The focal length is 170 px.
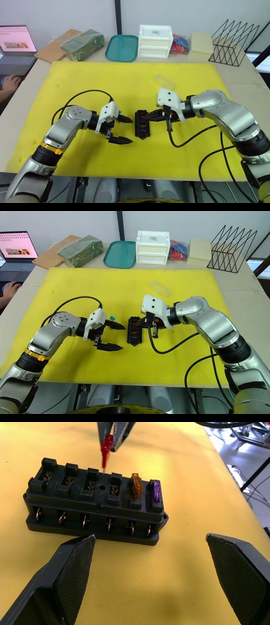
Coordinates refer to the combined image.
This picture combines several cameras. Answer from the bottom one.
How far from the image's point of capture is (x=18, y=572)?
0.309 feet

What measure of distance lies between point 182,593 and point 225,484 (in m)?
0.16

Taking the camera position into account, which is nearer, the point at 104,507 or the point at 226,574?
the point at 226,574

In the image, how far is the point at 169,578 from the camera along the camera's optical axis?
110 millimetres

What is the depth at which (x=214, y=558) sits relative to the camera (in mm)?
94

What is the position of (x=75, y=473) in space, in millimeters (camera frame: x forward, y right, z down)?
(116, -42, -35)

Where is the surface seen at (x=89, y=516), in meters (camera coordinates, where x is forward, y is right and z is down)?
(0.110, -0.030, -0.005)

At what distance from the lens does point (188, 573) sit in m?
0.11

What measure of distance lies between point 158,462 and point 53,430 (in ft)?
0.44

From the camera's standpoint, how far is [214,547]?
0.302 ft

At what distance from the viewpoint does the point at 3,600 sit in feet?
0.28

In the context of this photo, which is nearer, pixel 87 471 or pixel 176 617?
pixel 176 617

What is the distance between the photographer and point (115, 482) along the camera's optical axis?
0.402 feet

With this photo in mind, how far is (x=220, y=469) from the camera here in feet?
0.75

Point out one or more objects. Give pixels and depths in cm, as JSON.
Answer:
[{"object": "amber fuse", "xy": [135, 485], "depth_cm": 11.0}, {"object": "purple fuse", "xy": [155, 491], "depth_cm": 11.5}]

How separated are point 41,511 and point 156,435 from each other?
215 mm

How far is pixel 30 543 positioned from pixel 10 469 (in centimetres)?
8.2
